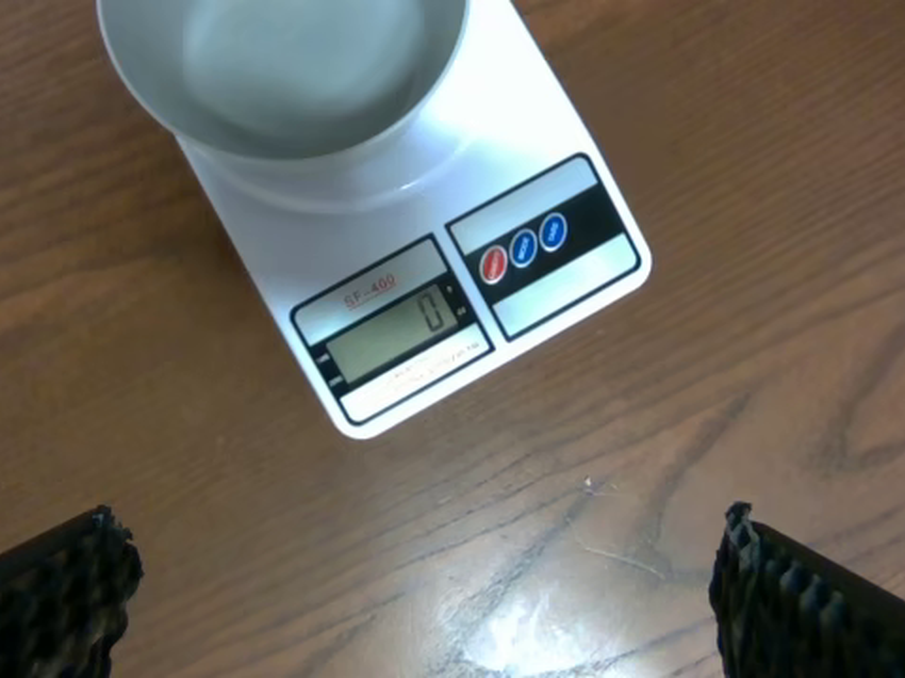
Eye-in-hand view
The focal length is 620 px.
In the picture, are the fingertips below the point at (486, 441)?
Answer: Yes.
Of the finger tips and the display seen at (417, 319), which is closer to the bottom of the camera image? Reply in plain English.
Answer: The finger tips are nearer the bottom of the camera image than the display seen at (417, 319).
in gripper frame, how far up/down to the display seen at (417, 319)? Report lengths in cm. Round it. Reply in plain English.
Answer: It's 3 cm down in the gripper's frame.
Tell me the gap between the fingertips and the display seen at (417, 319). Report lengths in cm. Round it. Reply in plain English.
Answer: It's 16 cm.
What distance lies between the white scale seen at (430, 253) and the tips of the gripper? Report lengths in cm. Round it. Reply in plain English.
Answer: I'd put it at 17 cm.
